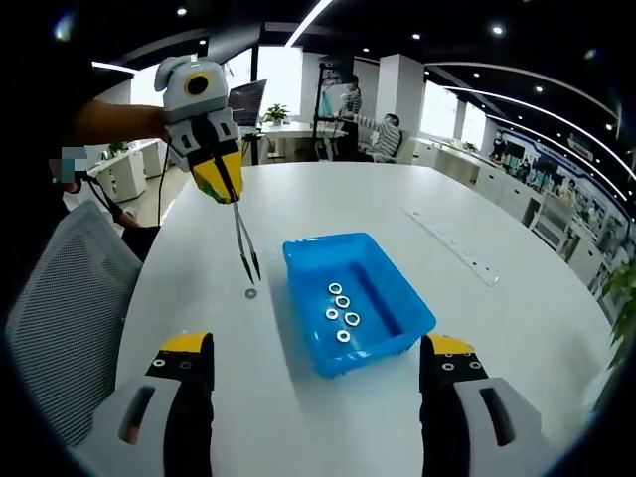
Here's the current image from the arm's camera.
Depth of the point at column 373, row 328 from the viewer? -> About 22.4 centimeters.
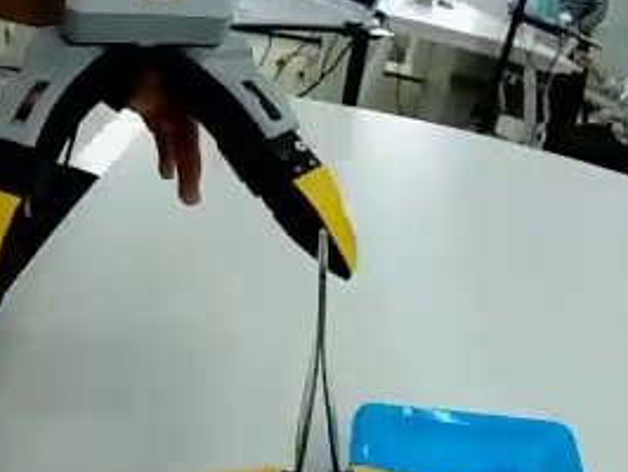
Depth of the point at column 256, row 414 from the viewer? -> About 27.8 centimeters.
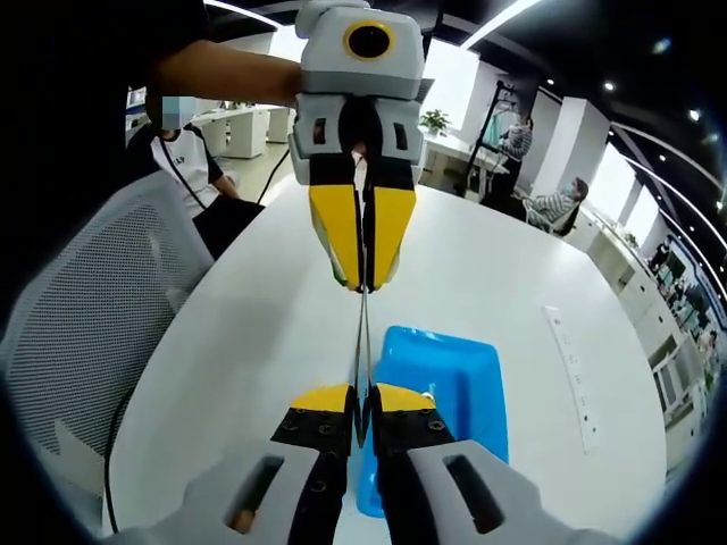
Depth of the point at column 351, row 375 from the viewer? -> About 23.0 centimeters.
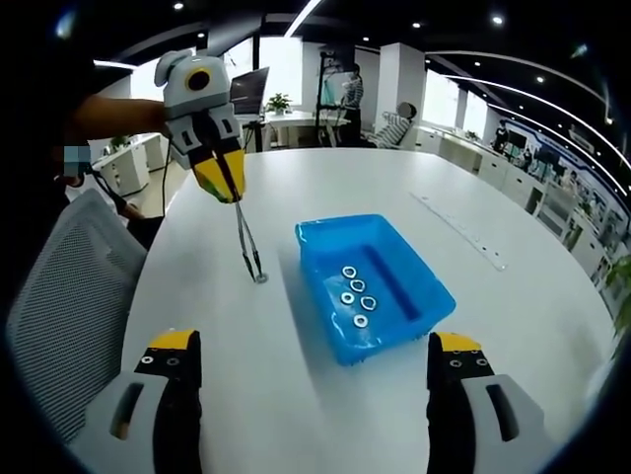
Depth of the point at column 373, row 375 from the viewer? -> About 16.0 centimeters.
